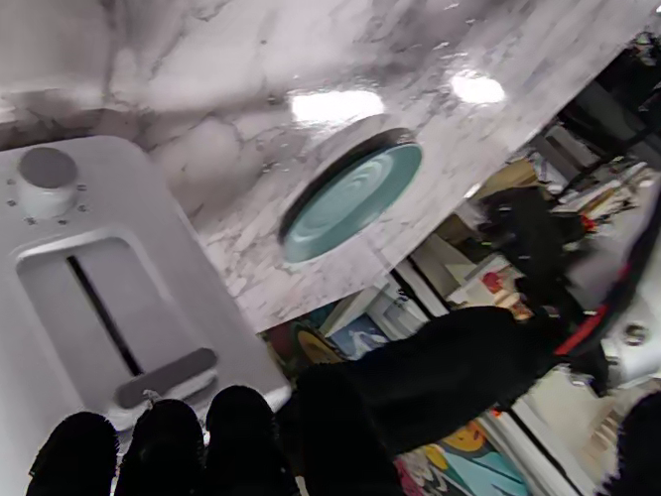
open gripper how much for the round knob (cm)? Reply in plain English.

Roughly 2.2 cm.

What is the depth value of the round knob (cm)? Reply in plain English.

22.4 cm.

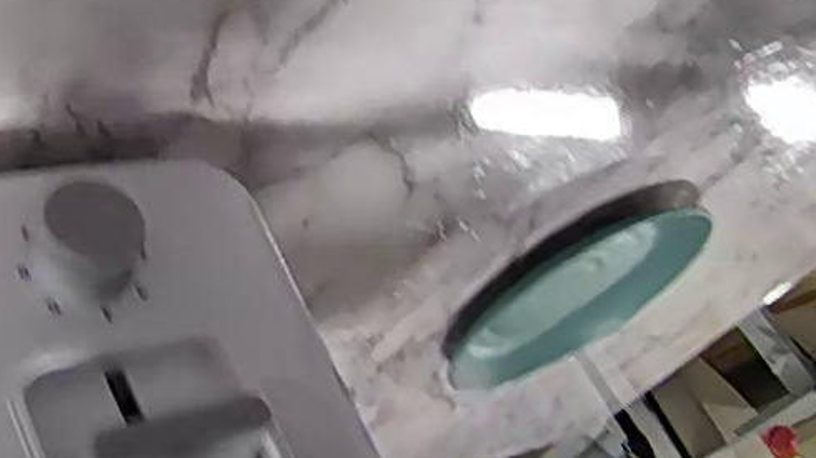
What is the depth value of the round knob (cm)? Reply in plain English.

21.5 cm.

